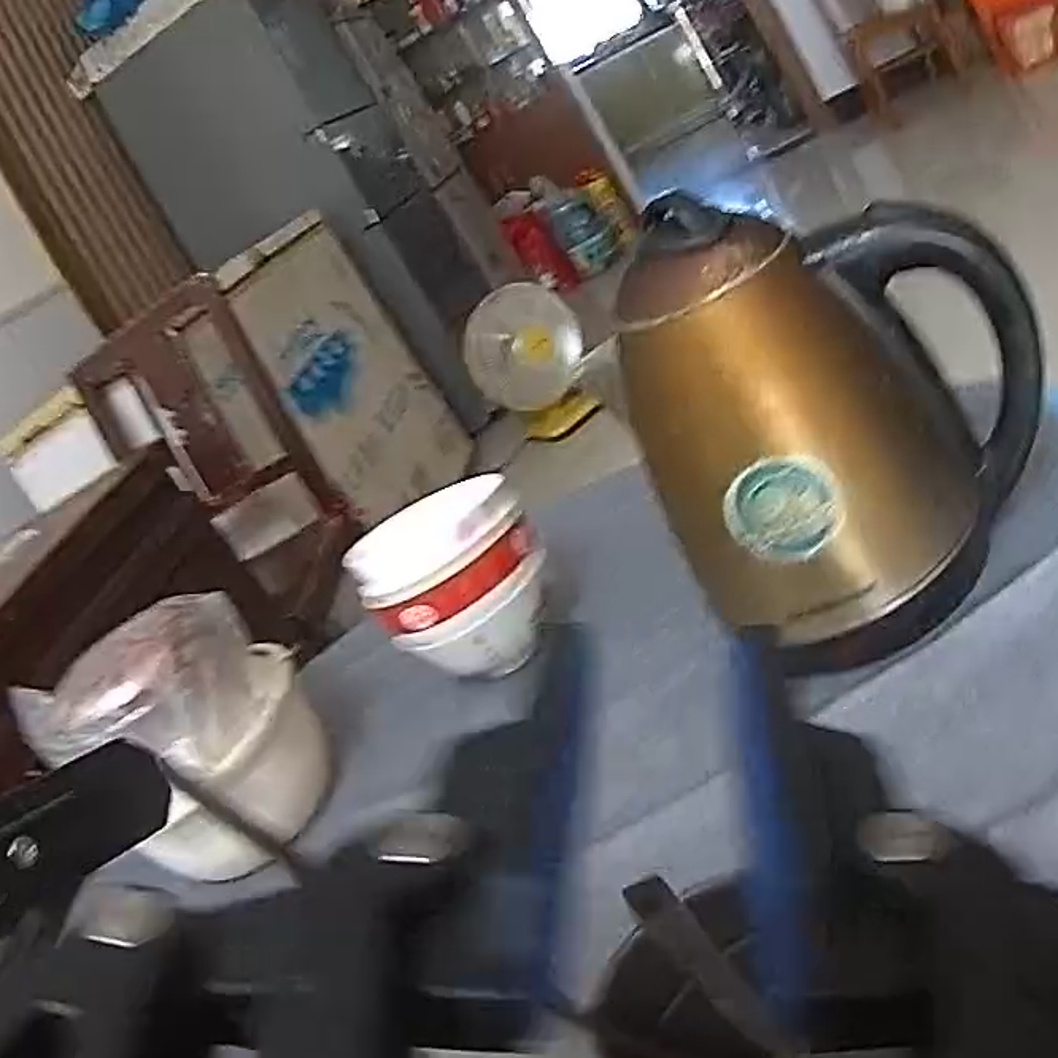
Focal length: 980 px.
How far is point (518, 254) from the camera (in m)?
4.233
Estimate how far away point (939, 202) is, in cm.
289.2
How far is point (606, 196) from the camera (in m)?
4.429
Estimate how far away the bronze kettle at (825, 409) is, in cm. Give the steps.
Physical size ≈ 21.3 cm
Edge pixels: (813, 668), (835, 226)
Size in pixels = √((835 - 813)² + (668 - 226)²) = 443 px
Distance = focal length × physical size / size in pixels = 980 × 21.3 / 443 = 47.1 cm
